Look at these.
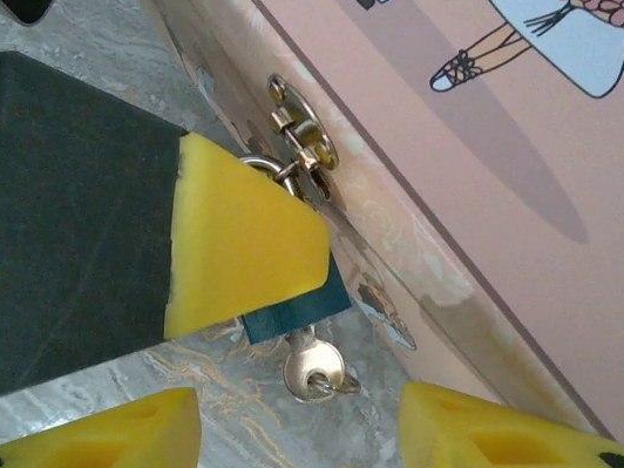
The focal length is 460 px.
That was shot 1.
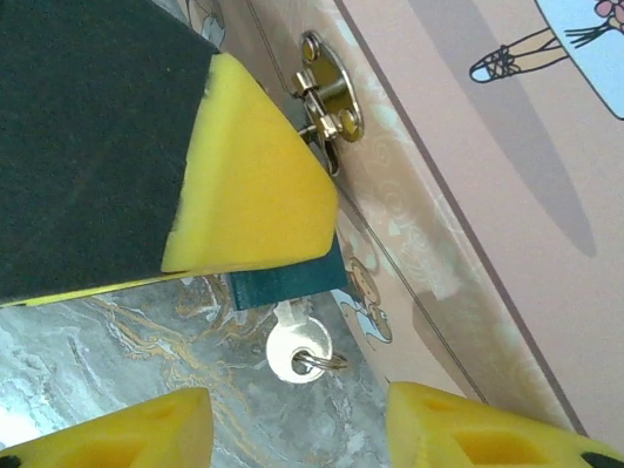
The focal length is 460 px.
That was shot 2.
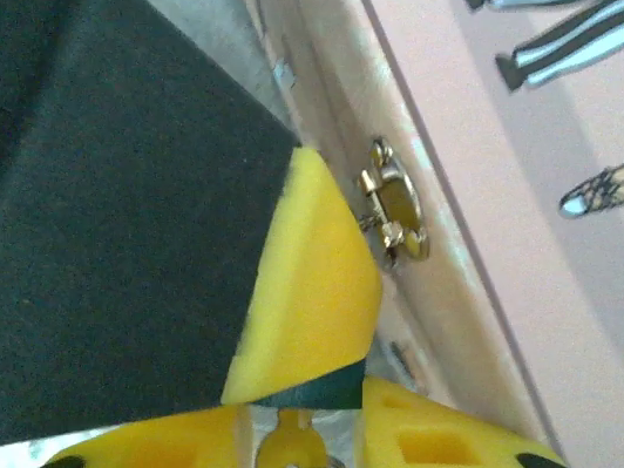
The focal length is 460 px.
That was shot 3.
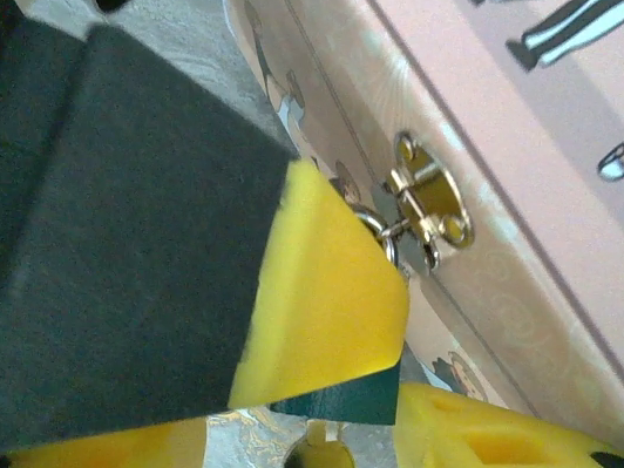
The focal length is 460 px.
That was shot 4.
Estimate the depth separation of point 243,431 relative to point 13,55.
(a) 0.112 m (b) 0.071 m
a

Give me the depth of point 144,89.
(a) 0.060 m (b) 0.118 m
a

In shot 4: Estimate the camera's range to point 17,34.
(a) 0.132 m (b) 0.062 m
b

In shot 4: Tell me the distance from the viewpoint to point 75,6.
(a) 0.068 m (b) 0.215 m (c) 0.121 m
b

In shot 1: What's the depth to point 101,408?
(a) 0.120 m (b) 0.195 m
b

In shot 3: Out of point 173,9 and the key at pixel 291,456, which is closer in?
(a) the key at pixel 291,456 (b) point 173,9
a

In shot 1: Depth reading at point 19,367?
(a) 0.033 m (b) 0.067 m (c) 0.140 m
b

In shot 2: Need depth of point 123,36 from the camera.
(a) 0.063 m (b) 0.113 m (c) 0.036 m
a

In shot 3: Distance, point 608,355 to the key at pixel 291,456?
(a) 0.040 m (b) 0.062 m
b

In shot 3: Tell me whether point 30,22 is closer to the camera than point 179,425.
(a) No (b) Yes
b

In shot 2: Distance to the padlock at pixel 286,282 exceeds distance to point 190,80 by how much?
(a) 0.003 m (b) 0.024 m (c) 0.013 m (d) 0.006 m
b

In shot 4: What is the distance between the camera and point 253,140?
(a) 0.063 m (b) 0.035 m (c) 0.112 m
a

